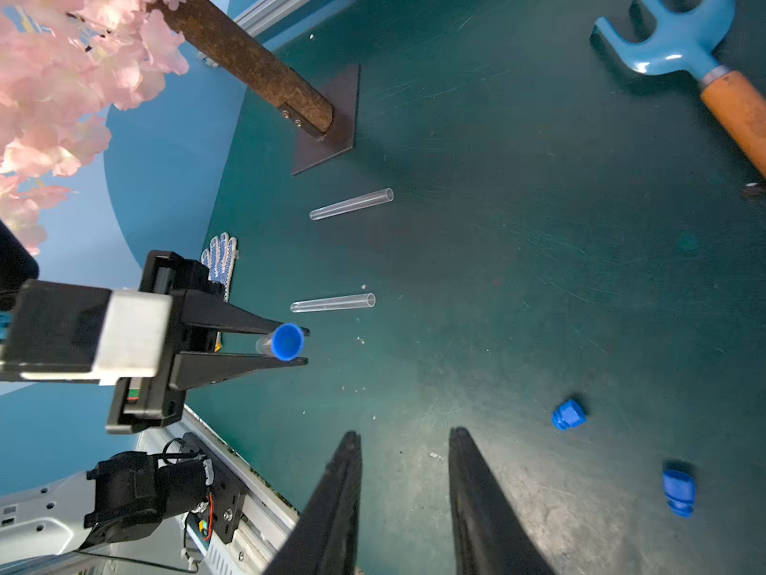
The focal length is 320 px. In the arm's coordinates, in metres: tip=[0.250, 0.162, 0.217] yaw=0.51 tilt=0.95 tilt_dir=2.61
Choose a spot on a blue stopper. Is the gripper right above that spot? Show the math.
Blue stopper: pixel (676, 482)
Spot straight below the gripper: (548, 410)
Gap right in the image ≈ 0.072 m
Gap up in the image ≈ -0.036 m
Image right, in the arm's axes = (cos(yaw), sin(yaw)) = (cos(0.51), sin(0.51)) = (0.873, 0.488)
Image up, in the arm's axes = (-sin(yaw), cos(yaw)) = (-0.488, 0.873)
Move = gap right × image right + gap up × image up = 0.072 × (0.873, 0.488) + (-0.036) × (-0.488, 0.873) = (0.080, 0.004) m
Target = tip + move = (0.250, 0.162) + (0.080, 0.004) = (0.330, 0.166) m
Length of the move = √(0.080² + 0.004²) = 0.080 m
Lined up (within 0.02 m)? 0.080 ≥ 0.02, so no
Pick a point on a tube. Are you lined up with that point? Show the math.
Tube: pixel (379, 196)
Spot straight below the gripper: (548, 410)
Gap right in the image ≈ -0.166 m
Gap up in the image ≈ 0.227 m
Image right, in the arm's axes = (cos(yaw), sin(yaw)) = (cos(0.51), sin(0.51)) = (0.873, 0.488)
Image up, in the arm's axes = (-sin(yaw), cos(yaw)) = (-0.488, 0.873)
Move = gap right × image right + gap up × image up = -0.166 × (0.873, 0.488) + 0.227 × (-0.488, 0.873) = (-0.256, 0.117) m
Target = tip + move = (0.250, 0.162) + (-0.256, 0.117) = (-0.006, 0.279) m
Length of the move = √((-0.256)² + 0.117²) = 0.281 m
Lined up (within 0.02 m)? 0.281 ≥ 0.02, so no
